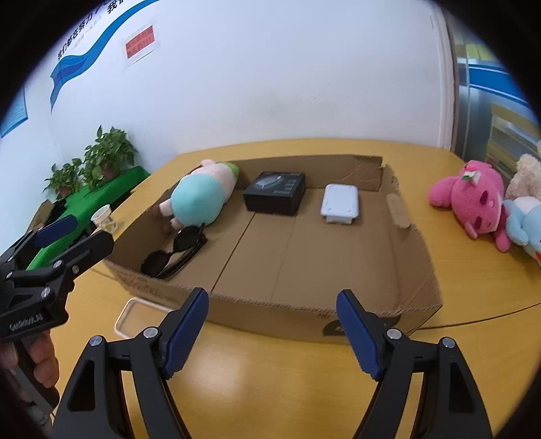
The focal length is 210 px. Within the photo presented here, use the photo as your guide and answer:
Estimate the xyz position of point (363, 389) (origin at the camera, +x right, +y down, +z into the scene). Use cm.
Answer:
(9.5, 16.2, 15.6)

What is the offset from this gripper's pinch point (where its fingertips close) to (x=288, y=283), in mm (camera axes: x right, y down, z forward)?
(21, 30, 147)

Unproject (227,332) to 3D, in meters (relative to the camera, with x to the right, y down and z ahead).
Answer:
(-0.056, 0.124, 0.236)

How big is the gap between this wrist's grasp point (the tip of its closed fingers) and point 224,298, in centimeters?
6.8

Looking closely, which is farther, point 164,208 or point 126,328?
point 164,208

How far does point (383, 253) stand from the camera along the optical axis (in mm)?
284

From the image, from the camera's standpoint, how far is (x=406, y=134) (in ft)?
2.237

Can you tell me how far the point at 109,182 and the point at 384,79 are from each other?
1576 millimetres

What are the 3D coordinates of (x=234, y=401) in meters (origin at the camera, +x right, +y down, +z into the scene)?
(-0.040, 0.180, 0.168)

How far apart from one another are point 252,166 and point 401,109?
69.9 cm

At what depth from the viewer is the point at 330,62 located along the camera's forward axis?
57.6 centimetres

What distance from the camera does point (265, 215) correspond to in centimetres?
40.3

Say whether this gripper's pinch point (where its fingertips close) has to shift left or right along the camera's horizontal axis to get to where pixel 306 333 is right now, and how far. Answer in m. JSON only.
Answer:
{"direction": "right", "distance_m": 0.034}

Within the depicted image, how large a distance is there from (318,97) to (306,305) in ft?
2.605

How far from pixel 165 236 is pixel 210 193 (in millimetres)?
139

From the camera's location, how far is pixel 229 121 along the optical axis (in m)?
0.840

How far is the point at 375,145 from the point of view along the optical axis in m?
0.678

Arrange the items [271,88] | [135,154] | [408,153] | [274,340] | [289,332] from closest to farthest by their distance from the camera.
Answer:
[289,332] < [274,340] < [408,153] < [271,88] < [135,154]

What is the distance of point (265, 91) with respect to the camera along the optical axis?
28.25 inches

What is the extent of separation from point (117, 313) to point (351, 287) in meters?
0.381

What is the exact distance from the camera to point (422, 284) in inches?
6.76

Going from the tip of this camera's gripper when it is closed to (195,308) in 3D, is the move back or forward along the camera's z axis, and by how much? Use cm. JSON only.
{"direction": "back", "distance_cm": 3.4}

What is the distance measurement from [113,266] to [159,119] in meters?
0.999

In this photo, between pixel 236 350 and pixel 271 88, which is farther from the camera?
pixel 271 88

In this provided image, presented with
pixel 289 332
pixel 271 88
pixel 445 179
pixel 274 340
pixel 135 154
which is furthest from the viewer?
pixel 135 154

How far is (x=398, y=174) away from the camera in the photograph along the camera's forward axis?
18.92 inches

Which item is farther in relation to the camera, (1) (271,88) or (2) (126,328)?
(1) (271,88)
